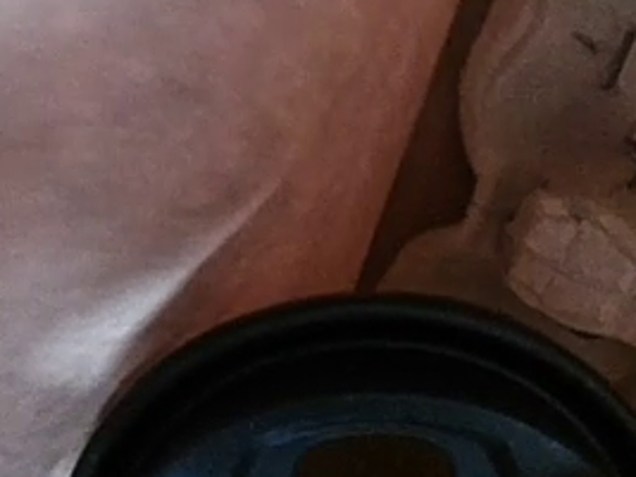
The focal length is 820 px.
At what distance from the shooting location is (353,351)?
0.09m

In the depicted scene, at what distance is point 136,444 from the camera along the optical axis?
0.10m

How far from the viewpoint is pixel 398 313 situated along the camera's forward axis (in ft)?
0.31

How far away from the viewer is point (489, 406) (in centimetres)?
9.0

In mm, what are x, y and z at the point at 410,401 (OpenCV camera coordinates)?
(10, 18, 91)

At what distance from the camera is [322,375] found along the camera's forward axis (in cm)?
9.3

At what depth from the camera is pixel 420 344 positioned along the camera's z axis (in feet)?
0.31

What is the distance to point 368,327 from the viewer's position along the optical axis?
95 mm

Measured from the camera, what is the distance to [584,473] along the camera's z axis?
8.6cm

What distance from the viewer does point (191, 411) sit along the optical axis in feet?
0.31

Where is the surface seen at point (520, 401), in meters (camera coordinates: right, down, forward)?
(0.023, 0.019, 0.091)
